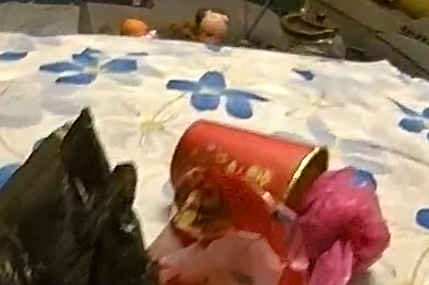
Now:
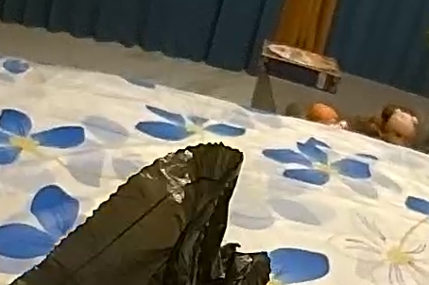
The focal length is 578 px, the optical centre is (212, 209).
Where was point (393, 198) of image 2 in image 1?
[155, 83]
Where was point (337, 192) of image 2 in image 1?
[102, 87]
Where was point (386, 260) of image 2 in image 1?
[138, 131]
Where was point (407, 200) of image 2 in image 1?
[169, 83]
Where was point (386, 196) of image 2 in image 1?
[149, 82]
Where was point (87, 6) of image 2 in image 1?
out of view
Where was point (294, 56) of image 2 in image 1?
out of view
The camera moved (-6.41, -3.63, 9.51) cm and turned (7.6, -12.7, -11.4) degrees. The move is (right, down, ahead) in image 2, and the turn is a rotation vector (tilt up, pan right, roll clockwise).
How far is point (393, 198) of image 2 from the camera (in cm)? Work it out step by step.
Same point in image 1: (155, 83)
Lens distortion: too large to triangulate
Depth ≈ 46.0 cm
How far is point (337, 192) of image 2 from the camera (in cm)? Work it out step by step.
Same point in image 1: (102, 87)
Lens distortion: too large to triangulate
Depth ≈ 44.4 cm
